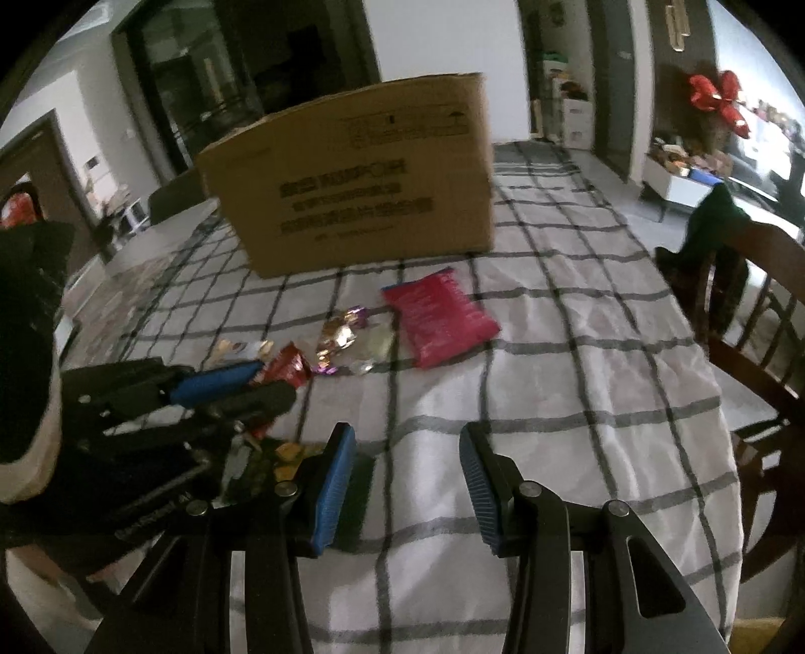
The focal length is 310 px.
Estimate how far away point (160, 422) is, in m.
0.196
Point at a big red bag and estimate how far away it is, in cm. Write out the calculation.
Location: (443, 325)
Edges: (403, 330), (469, 298)
Size in the image = √((469 − 403)² + (330 − 298)²) = 73 px
Real size ≈ 4.7 cm
Distance from the camera = focal length × real size ÷ size in the image = 310 × 4.7 ÷ 73 = 20.0 cm
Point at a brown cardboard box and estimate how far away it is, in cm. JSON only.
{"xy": [381, 171], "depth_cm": 19.6}
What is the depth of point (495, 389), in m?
0.170
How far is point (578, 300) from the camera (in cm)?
19.8
